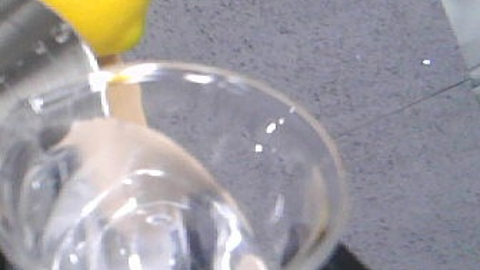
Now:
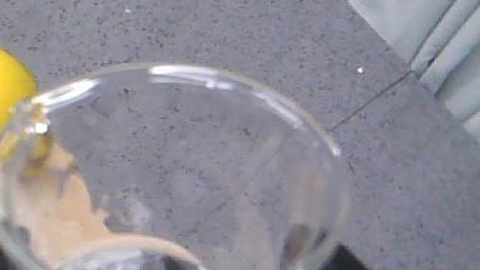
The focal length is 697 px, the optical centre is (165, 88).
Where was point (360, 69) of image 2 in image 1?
[427, 61]
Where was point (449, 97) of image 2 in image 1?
out of view
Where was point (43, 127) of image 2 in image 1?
moved
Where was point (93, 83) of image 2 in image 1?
moved
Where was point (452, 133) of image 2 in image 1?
out of view
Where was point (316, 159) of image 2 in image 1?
moved
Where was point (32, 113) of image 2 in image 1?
moved
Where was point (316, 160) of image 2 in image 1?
moved
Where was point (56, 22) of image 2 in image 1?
out of view
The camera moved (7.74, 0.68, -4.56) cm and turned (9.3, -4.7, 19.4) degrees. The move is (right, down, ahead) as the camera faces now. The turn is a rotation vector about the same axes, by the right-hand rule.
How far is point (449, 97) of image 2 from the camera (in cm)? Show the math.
Match in image 1: out of view, so can't triangulate
Depth by eye ≈ 56.6 cm
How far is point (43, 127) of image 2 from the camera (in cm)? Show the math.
Match in image 1: it moved, so can't triangulate
Depth by eye ≈ 10.7 cm
